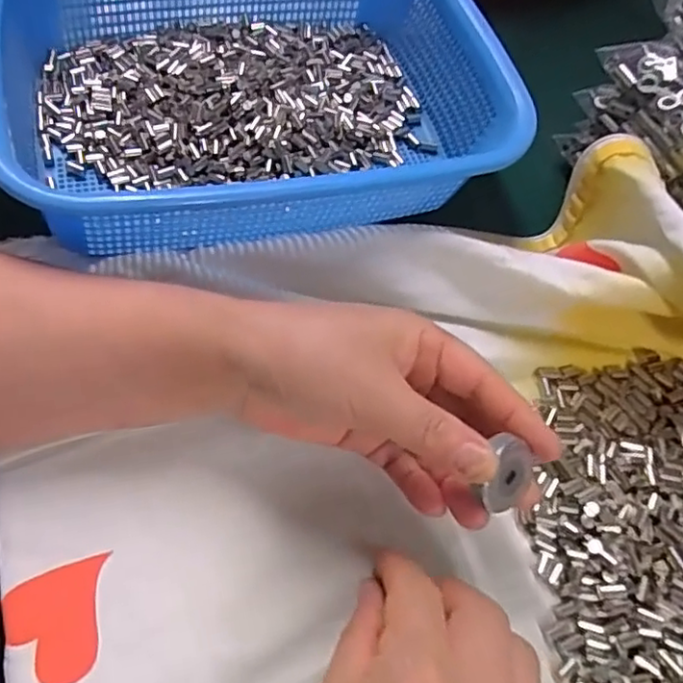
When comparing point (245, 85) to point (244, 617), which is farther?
point (245, 85)

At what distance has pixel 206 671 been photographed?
26.8 centimetres

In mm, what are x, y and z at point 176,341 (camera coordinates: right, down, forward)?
(-69, 0, 257)

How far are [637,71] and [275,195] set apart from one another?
21.1cm

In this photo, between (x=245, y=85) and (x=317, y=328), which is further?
(x=245, y=85)

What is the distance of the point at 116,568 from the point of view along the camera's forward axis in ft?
0.902

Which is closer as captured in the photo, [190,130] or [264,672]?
[264,672]

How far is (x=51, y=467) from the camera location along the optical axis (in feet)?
0.924

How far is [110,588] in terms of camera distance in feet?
0.891

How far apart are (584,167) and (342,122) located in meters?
0.141

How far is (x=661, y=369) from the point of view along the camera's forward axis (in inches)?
14.73

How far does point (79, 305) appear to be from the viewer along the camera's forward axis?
0.254 meters

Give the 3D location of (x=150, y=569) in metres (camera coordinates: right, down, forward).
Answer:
(-0.084, 0.096, 0.278)

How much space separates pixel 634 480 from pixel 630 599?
2.11 inches

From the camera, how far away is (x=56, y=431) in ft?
0.879

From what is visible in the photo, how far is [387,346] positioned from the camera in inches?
10.35

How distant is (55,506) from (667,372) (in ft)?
1.048

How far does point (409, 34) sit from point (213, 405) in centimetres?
30.1

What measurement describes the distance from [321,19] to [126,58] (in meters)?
0.145

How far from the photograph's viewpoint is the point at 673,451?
0.349 metres

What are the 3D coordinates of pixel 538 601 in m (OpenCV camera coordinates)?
(0.083, 0.111, 0.314)
